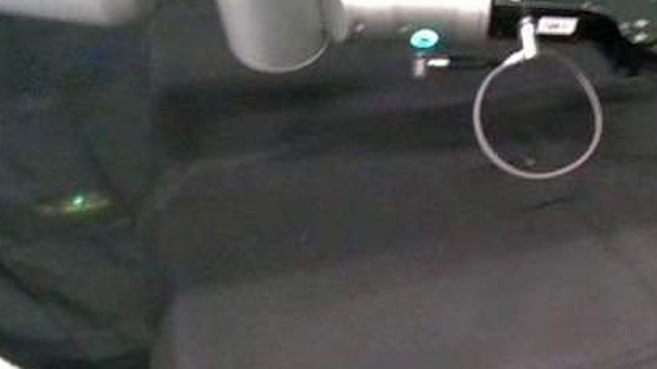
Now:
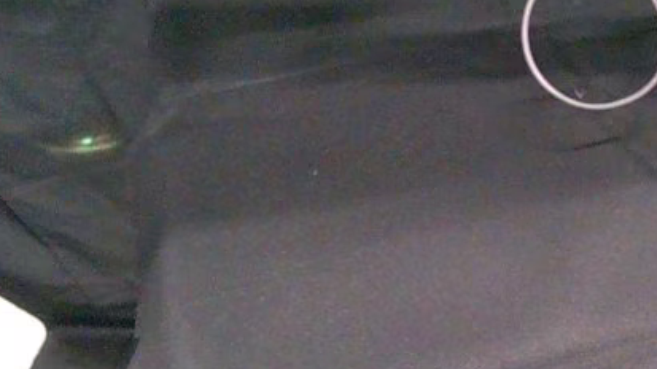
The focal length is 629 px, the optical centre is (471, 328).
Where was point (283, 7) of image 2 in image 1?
[271, 90]
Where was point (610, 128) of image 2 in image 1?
[555, 190]
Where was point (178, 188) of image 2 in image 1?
[185, 255]
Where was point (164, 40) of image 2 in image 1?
[167, 123]
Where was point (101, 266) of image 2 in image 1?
[94, 320]
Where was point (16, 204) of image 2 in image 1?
[14, 264]
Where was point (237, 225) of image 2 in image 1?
[237, 285]
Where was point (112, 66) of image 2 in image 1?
[108, 135]
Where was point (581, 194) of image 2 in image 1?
[530, 250]
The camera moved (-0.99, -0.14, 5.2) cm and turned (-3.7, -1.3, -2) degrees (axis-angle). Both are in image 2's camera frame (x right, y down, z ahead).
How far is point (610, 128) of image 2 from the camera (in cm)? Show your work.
In image 1: (555, 190)
Lens distortion: small
Corrected for the turn = (555, 190) rotated by (3.7, 1.3, 2) degrees = (577, 150)
Shift in x = 577 - 610 = -33 px
Pixels from centre = 577 - 471 = 106 px
Depth = (focal length × move right - pixels from centre × move ahead) / shift = (629 × (-0.99) - 106 × 5.2) / (-33) = (-622.71 - 551.2) / (-33) = -1173.91 / (-33) = 35.6 cm
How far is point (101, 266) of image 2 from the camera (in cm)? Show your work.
In image 1: (94, 320)
Lens distortion: small
Corrected for the turn = (94, 320) rotated by (3.7, 1.3, 2) degrees = (113, 267)
Shift in x = 113 - 101 = 12 px
Pixels from centre = 113 - 471 = -358 px
Depth = (focal length × move right - pixels from centre × move ahead) / shift = (629 × (-0.99) - (-358) × 5.2) / 12 = (-622.71 - (-1861.6)) / 12 = 1238.89 / 12 = 103.2 cm
